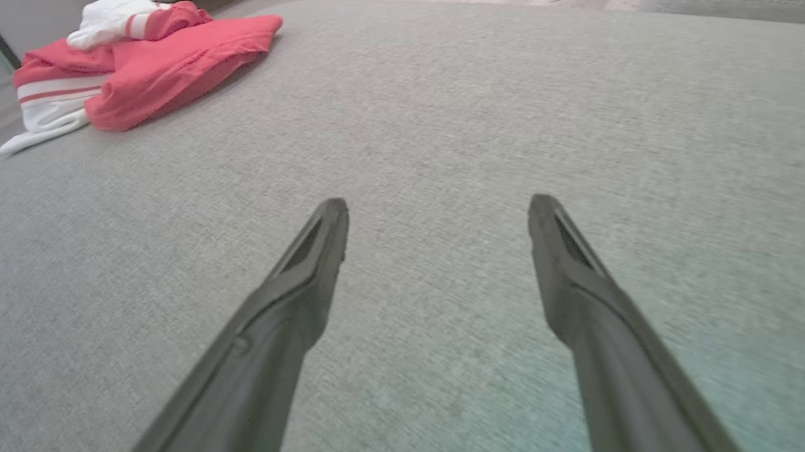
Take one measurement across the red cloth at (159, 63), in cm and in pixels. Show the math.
Physical size ≈ 20.2 cm
Edge pixels: (31, 104), (280, 26)
Size in pixels = √((280 − 31)² + (104 − 26)²) = 261 px
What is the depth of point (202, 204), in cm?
23.0
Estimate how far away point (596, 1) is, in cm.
126.8
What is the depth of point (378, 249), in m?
0.179
